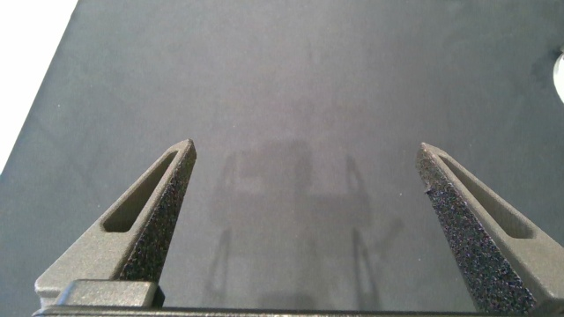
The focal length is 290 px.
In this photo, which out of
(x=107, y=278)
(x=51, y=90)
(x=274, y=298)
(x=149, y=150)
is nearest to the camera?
(x=107, y=278)

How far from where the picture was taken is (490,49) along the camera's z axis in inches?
12.05

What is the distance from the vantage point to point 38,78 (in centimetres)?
28.6

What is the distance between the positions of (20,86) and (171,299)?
0.856 ft

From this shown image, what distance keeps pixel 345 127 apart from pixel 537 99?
0.196 metres

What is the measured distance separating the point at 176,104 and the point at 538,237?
0.897 feet

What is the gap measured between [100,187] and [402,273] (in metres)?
0.256

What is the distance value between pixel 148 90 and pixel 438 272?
0.996ft

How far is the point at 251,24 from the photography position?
0.320m

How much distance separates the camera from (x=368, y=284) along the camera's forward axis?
21.4 cm

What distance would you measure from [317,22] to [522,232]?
0.300m

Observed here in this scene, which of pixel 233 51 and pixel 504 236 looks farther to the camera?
pixel 233 51

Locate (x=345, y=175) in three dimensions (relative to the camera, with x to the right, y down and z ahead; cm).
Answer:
(5.5, 1.5, 24.9)

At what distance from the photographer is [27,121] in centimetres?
26.7

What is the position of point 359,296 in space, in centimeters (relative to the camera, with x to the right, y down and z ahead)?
(5.8, 10.3, 21.1)

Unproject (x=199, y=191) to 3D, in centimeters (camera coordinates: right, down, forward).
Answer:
(-7.0, 2.8, 24.2)

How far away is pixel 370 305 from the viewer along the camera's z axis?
0.208 meters

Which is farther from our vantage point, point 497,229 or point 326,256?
point 326,256

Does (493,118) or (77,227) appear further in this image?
(493,118)

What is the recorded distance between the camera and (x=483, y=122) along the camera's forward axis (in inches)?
10.64

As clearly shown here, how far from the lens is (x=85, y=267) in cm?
6.6

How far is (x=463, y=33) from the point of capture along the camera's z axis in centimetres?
31.5

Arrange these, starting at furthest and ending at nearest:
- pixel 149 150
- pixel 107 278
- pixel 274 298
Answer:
1. pixel 149 150
2. pixel 274 298
3. pixel 107 278
